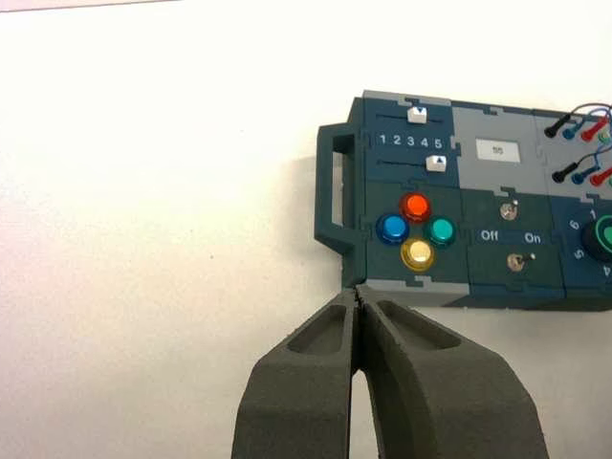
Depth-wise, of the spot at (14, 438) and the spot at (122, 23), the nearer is the spot at (14, 438).
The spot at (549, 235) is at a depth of 41.2 centimetres.
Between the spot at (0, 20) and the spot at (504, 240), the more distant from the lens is the spot at (0, 20).
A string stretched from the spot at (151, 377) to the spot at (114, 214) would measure 18.1 centimetres.
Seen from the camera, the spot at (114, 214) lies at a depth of 46.9 centimetres.
